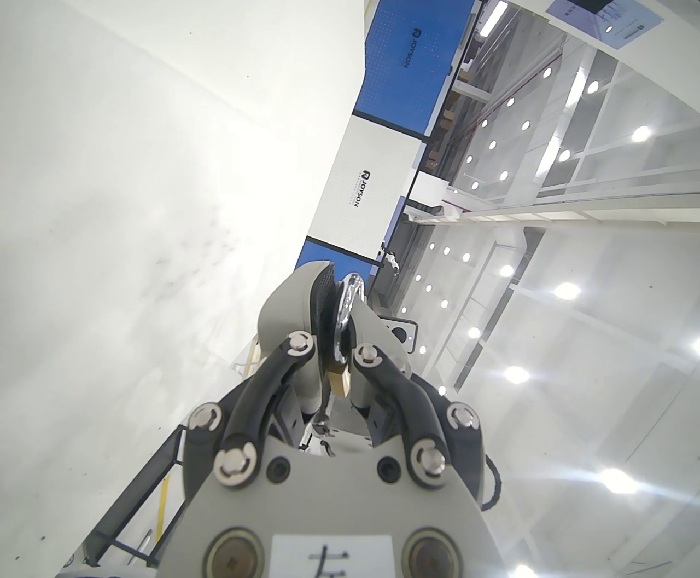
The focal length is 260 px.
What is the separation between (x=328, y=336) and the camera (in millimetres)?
115

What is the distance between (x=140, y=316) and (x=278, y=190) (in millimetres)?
216

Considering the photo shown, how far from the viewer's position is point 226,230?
236 millimetres

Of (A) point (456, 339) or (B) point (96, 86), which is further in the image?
(A) point (456, 339)

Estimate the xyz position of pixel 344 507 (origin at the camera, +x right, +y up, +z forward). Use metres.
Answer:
(0.001, -0.047, 0.054)

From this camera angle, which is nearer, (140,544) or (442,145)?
(140,544)

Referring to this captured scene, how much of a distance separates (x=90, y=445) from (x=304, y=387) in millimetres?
191

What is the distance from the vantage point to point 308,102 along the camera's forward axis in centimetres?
30.2

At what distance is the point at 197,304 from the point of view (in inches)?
9.39

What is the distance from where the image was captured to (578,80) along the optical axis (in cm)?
380.1

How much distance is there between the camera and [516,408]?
4.13m

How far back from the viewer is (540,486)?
140.13 inches

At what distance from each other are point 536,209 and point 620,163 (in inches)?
46.85

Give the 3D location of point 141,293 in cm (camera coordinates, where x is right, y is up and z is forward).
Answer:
(-12.5, -0.2, 16.0)

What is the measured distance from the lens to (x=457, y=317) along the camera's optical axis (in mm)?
5538

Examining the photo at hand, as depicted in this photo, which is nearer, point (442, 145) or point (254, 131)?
point (254, 131)

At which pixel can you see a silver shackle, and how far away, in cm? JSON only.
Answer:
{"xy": [350, 290], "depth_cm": 11.7}

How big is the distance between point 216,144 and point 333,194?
9.791 ft
